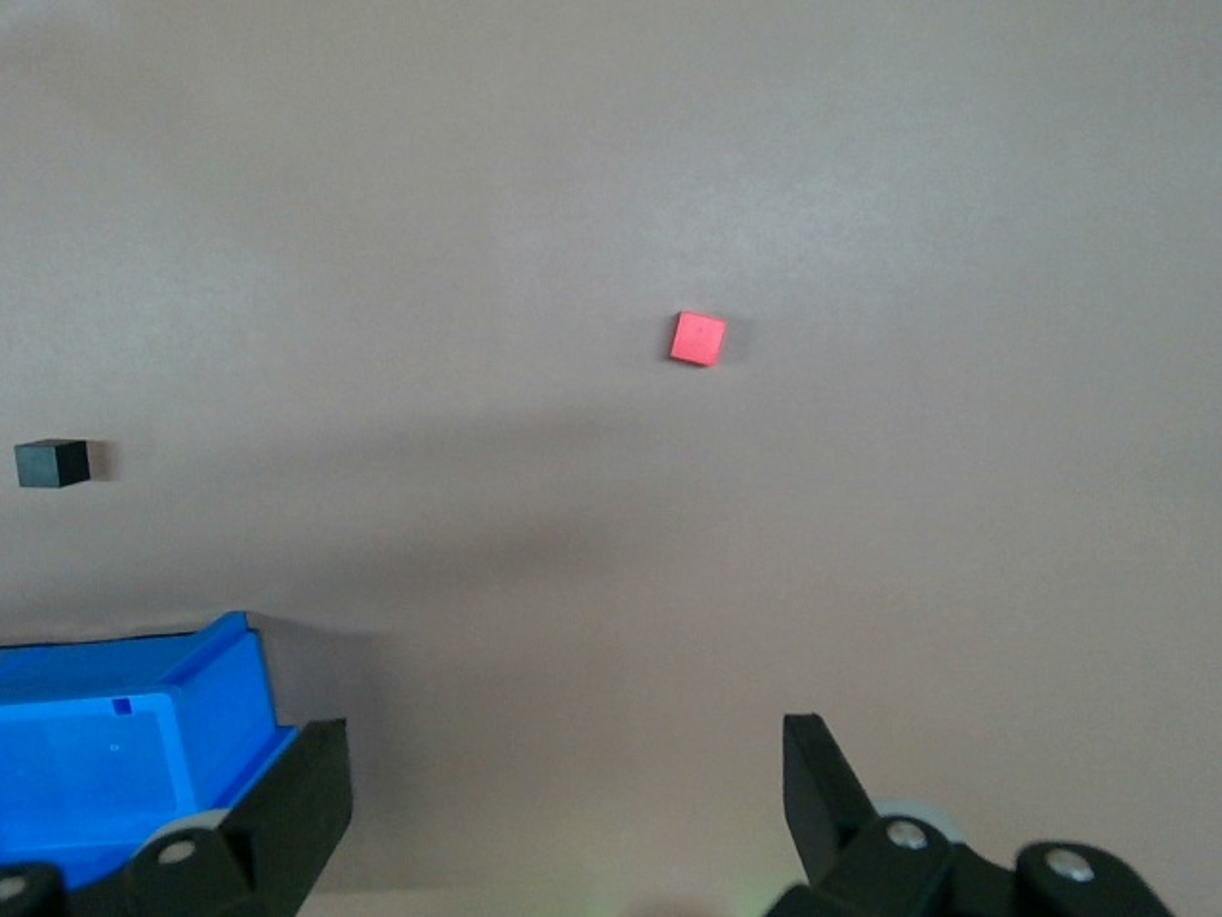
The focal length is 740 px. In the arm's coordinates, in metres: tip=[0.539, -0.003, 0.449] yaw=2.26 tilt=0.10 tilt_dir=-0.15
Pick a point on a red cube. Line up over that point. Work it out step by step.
Red cube: at (701, 333)
Spot straight below the gripper: (637, 435)
Offset right in the picture: about 0.050 m
Offset up in the picture: about 0.082 m
Picture right, in the arm's axes = (cos(yaw), sin(yaw)) = (cos(2.26), sin(2.26)) = (-0.636, 0.772)
Picture up, in the arm's axes = (-sin(yaw), cos(yaw)) = (-0.772, -0.636)
Move = offset right * picture right + offset up * picture up = 0.050 * (-0.636, 0.772) + 0.082 * (-0.772, -0.636) = (-0.095, -0.014) m
New position = tip + move = (0.539, -0.003) + (-0.095, -0.014) = (0.444, -0.017) m
Length of the move = sqrt((-0.095)^2 + (-0.014)^2) = 0.096 m
Already lined up (within 0.02 m)? 0.096 >= 0.02, so no
